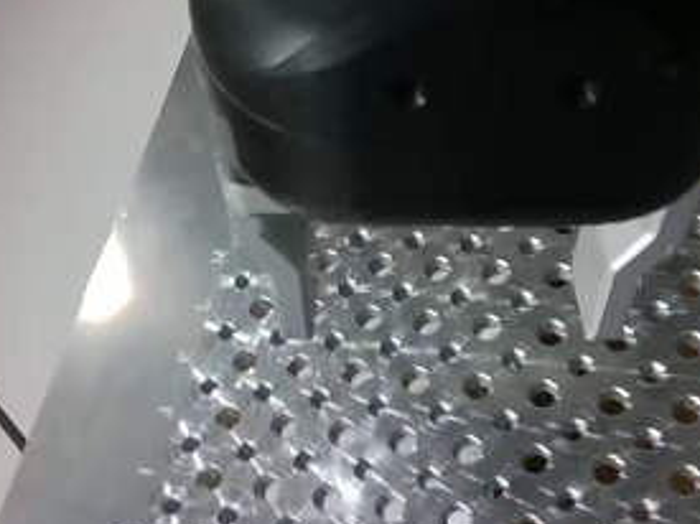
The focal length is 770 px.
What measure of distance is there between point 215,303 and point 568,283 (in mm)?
123

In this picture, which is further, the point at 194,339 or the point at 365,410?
the point at 194,339

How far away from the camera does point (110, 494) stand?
0.835 feet

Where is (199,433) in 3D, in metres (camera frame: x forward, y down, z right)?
(0.256, 0.056, -0.049)

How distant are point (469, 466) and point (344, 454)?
3.9 centimetres

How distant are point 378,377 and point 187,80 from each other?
0.166 metres

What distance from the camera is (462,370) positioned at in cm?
24.0

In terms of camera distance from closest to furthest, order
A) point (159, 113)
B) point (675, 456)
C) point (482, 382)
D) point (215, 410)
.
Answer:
point (675, 456) < point (482, 382) < point (215, 410) < point (159, 113)

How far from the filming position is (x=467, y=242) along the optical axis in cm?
26.1

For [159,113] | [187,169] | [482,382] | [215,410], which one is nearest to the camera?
[482,382]

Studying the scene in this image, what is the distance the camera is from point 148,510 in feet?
0.815

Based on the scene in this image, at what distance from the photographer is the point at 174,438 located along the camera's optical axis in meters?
0.257

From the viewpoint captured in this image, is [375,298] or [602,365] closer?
[602,365]

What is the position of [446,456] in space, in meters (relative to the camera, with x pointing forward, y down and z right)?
(0.229, 0.058, 0.029)

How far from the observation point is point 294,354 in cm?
26.0

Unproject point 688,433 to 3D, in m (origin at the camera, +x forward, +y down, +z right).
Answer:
(0.213, 0.048, 0.095)

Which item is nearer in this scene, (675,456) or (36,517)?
(675,456)

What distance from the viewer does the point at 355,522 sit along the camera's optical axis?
22.8cm

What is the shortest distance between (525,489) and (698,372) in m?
0.060

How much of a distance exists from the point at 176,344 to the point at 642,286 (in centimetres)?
15.7

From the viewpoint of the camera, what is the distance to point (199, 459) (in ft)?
0.826

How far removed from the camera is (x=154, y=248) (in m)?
0.297

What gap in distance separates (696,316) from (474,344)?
0.218 ft
